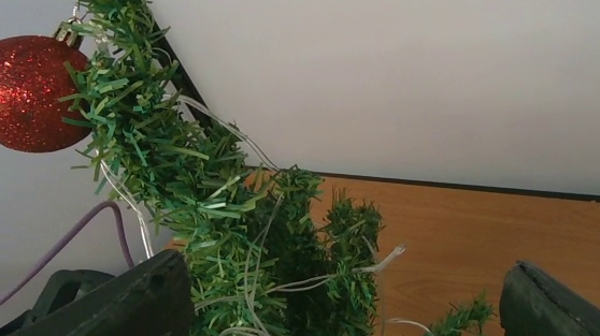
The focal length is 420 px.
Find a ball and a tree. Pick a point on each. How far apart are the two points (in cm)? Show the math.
Ball: at (32, 95), depth ≈ 16.0 cm
Tree: at (216, 198), depth ≈ 19.3 cm
Gap in the image plane ≈ 7.6 cm
Depth gap = 19.3 - 16.0 = 3.3 cm
Straight-line distance = √(gap in the image plane² + depth gap²) = √(7.6² + 3.3²) = 8.3 cm
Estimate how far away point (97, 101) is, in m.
0.167
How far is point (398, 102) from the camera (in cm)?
66.5
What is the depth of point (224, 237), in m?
0.196
